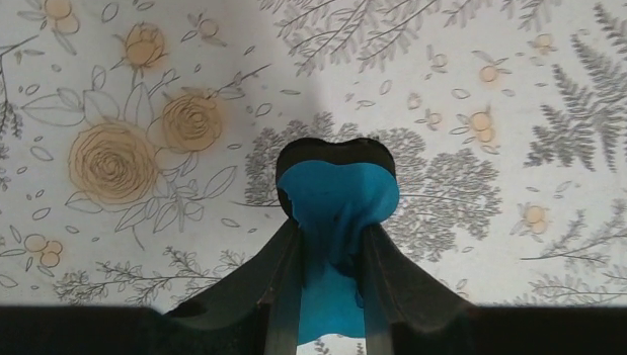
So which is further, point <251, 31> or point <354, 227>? point <251, 31>
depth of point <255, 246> about 217 mm
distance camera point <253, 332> about 66 mm
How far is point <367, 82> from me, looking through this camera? about 208 mm
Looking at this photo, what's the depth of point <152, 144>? about 206 mm
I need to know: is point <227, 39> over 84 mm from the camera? yep
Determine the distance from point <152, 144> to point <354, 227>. about 119 mm
